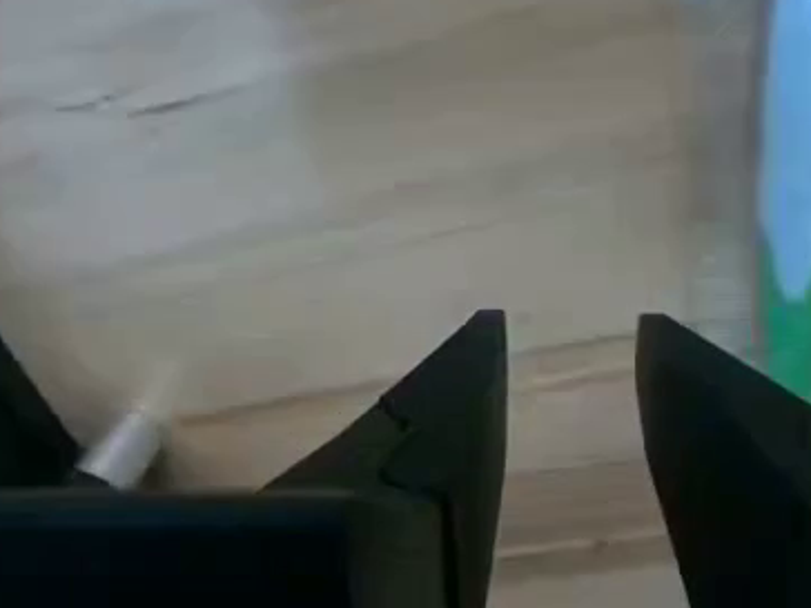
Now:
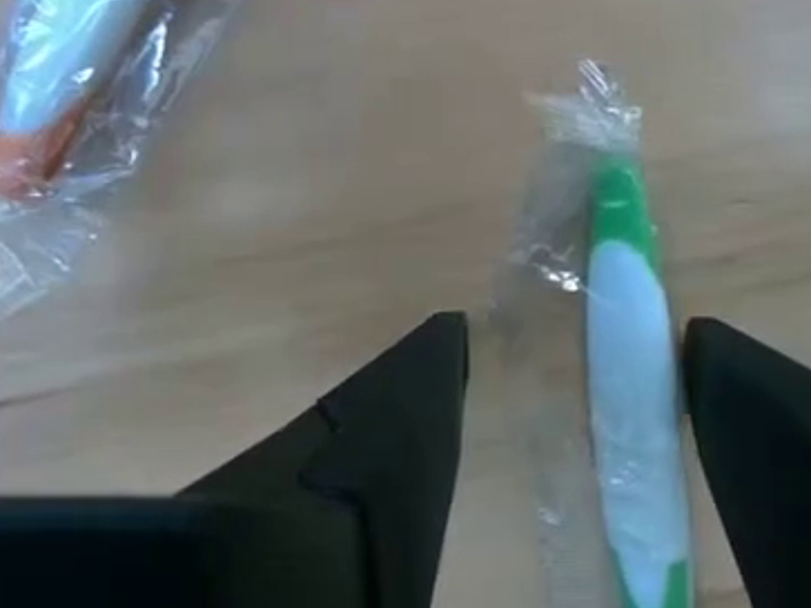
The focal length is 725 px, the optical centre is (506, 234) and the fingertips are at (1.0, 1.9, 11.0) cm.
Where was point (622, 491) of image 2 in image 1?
[786, 182]
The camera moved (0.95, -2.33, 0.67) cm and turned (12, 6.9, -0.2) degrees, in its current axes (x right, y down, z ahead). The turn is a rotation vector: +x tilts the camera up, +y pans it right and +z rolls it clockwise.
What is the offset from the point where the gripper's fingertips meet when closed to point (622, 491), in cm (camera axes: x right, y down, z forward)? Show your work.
Same point in image 1: (786, 182)
Lens distortion: small
Without the rotation = (786, 182) rotated by (-12, -6.9, 0.2) degrees = (691, 335)
Shift in y = 335 - 491 = -156 px
Pixels from centre = 335 - 234 = 101 px
Depth = (focal length × move down - pixels from centre × move ahead) / shift = (725 × (-2.33) - 101 × 0.67) / (-156) = (-1689.25 - 67.67) / (-156) = -1756.92 / (-156) = 11.3 cm
Right of the camera = (x - centre x) × depth / focal length = (622 - 506) × 11.3 / 725 = 1.8 cm
Down from the camera = (y - centre y) × depth / focal length = (491 - 234) × 11.3 / 725 = 4.0 cm
Offset = (right, down, depth) - fingertips = (1.8, 4.0, 11.3) - (1.0, 1.9, 11.0) = (0.8, 2.1, 0.3) cm
Between the fingers? no
